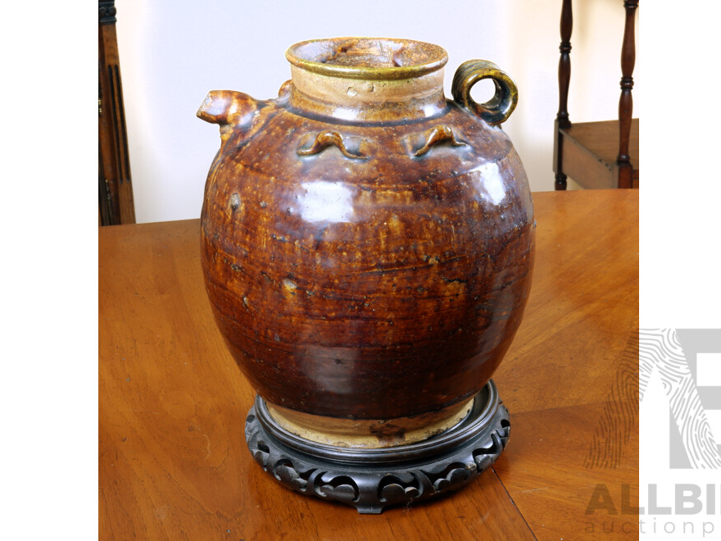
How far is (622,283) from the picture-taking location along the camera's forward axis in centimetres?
136

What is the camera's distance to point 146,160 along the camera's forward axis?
7.19ft

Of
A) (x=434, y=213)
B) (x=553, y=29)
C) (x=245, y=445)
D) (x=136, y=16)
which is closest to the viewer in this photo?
(x=434, y=213)

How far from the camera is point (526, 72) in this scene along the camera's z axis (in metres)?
2.46

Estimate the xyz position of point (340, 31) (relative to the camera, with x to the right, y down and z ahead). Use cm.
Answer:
(-5, -57, 221)

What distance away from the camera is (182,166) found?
2221 millimetres

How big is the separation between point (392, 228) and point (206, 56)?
1430 millimetres

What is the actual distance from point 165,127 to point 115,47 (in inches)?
13.7

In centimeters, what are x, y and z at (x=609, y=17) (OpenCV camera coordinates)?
(65, -66, 242)

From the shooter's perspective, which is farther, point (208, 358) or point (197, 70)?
point (197, 70)

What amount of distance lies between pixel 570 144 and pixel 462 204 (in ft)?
5.03

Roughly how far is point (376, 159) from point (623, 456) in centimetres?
44

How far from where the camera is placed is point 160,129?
217 centimetres

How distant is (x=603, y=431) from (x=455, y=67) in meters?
1.48

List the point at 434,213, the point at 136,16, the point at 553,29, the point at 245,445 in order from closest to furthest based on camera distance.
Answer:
the point at 434,213 → the point at 245,445 → the point at 136,16 → the point at 553,29

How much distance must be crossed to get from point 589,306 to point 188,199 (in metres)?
1.22

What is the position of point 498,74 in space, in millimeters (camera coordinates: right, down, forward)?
(137, -194, 920)

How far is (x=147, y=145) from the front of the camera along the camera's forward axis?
218 centimetres

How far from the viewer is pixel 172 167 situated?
7.27ft

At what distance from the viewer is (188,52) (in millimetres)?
2095

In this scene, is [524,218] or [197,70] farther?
[197,70]

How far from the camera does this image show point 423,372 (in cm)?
86

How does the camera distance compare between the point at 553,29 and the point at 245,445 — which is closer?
the point at 245,445
